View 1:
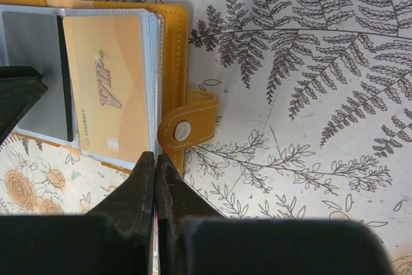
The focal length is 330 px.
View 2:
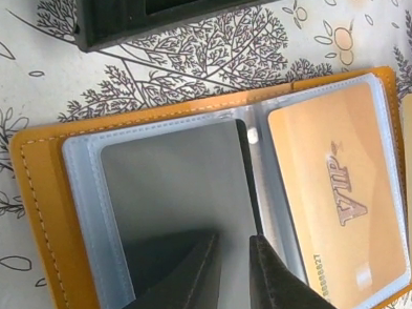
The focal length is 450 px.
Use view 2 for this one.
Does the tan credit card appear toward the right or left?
Right

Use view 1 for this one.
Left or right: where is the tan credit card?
Left

